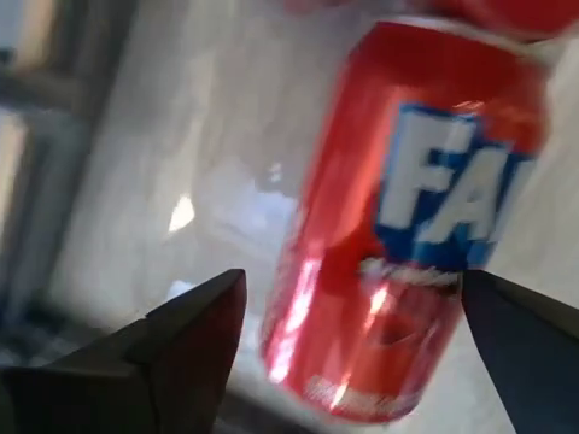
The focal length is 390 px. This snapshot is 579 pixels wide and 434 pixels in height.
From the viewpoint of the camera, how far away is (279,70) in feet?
0.494

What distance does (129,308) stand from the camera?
0.196 m

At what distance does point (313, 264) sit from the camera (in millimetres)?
94

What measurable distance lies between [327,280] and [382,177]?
0.027 metres

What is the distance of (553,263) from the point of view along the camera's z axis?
0.508 feet

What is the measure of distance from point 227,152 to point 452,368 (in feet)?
0.470

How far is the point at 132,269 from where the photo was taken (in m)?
0.189

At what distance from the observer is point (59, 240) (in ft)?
0.624

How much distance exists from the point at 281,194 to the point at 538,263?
113 mm

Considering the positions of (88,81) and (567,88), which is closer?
(567,88)

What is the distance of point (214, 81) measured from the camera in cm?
15.6

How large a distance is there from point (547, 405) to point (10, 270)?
0.214 meters

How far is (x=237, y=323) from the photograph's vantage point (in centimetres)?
9.9

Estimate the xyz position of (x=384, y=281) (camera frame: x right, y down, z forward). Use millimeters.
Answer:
(22, 15, 87)

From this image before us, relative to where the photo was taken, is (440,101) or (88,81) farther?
(88,81)

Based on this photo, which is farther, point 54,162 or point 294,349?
point 54,162

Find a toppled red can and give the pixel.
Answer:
(411, 217)

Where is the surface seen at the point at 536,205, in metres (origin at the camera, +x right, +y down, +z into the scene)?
(0.100, -0.005, 0.149)
